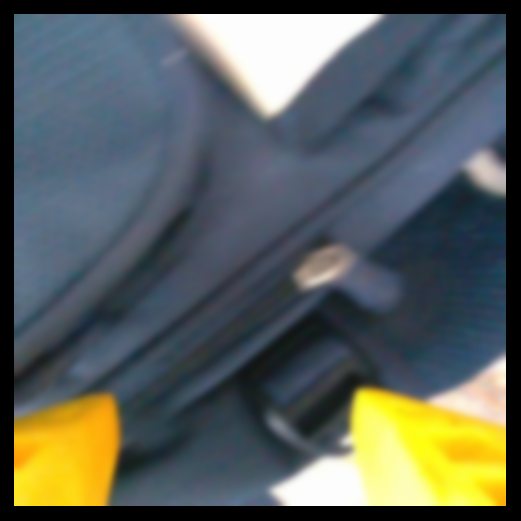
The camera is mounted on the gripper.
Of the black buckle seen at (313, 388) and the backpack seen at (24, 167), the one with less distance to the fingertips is the black buckle.
